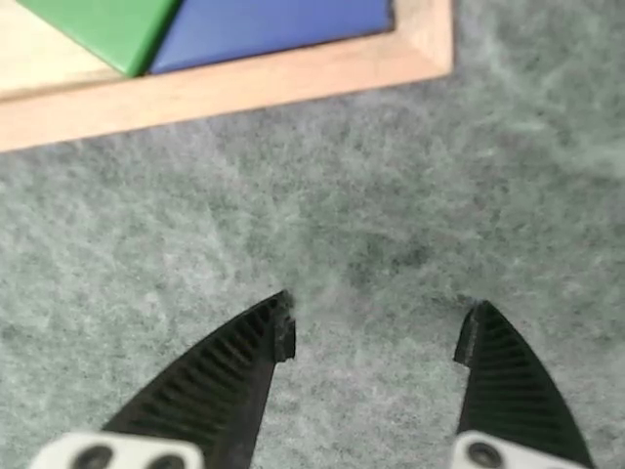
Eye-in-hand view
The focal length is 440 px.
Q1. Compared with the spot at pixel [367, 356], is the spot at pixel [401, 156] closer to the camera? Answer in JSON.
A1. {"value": true}

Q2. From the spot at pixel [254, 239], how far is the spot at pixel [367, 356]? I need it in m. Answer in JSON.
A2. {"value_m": 0.049}

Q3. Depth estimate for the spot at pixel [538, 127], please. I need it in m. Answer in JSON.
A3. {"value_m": 0.102}

